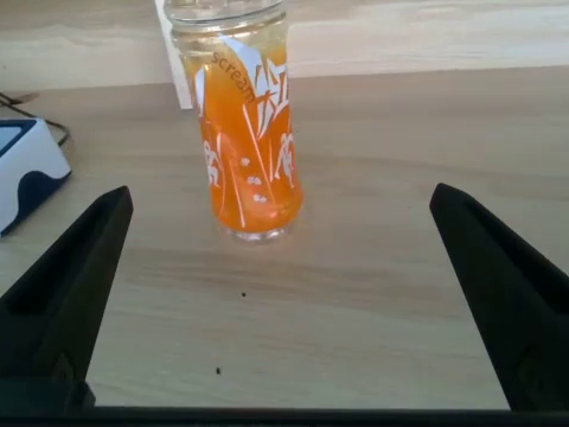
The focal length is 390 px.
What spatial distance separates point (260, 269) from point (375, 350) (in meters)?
0.096

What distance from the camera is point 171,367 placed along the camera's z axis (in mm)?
221

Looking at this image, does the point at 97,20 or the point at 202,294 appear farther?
the point at 97,20

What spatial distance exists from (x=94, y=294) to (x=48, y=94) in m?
0.700

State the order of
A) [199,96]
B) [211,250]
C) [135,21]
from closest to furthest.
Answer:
[199,96] → [211,250] → [135,21]

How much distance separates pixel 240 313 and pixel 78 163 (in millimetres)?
305

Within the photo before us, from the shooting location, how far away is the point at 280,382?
210 millimetres

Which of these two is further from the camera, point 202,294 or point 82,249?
point 202,294

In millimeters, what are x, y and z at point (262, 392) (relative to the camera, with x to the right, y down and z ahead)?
(-12, 96, 206)

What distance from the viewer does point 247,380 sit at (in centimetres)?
21.3

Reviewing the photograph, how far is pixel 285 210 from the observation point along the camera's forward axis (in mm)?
280

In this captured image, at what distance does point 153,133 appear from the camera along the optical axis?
1.546 ft

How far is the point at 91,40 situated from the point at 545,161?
0.627 meters

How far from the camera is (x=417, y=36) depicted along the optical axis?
0.503m

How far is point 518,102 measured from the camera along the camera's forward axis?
1.457ft

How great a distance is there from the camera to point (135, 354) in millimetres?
230

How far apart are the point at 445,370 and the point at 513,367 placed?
139mm

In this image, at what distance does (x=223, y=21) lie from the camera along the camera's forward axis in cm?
19.0

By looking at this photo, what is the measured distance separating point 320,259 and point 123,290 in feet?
0.474

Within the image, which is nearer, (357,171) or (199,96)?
(199,96)

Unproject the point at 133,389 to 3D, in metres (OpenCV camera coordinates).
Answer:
(-0.086, 0.100, 0.213)

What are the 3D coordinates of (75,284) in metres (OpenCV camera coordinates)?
(-0.046, 0.015, 0.081)

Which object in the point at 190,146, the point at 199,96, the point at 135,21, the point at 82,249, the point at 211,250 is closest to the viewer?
the point at 82,249
